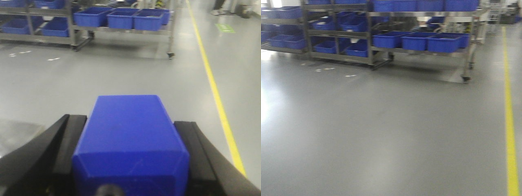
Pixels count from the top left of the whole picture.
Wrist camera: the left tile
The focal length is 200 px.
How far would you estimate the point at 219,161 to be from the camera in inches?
3.15

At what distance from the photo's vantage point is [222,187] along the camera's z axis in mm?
67

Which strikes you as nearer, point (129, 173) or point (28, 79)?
point (129, 173)

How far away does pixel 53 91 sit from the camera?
2009 millimetres

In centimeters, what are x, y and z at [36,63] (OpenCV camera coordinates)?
(-110.5, -30.9, 250.4)

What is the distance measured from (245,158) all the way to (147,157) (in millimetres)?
1552

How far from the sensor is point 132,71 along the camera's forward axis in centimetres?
236.6

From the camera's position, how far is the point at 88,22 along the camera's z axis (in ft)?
7.984

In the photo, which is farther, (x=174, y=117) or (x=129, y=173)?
(x=174, y=117)

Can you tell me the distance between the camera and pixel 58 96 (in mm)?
1962

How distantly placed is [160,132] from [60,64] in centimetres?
256.6

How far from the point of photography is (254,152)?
4.550 ft

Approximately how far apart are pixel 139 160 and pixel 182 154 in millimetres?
16

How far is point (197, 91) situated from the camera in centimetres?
202.3

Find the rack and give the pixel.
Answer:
(122,29)

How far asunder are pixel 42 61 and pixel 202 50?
2.177 metres

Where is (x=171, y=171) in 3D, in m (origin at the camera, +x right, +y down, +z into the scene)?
(0.016, 0.028, 0.070)

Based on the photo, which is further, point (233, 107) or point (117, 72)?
point (117, 72)
